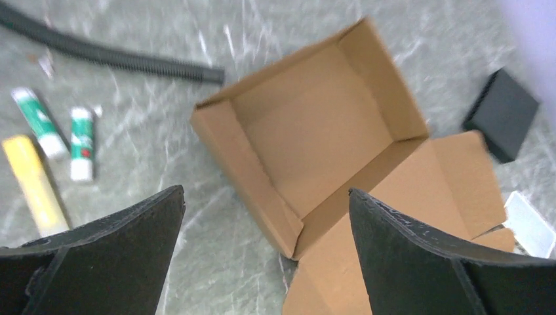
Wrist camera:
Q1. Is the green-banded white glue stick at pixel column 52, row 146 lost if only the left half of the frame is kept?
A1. No

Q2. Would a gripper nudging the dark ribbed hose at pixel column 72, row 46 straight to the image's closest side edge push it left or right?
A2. Left

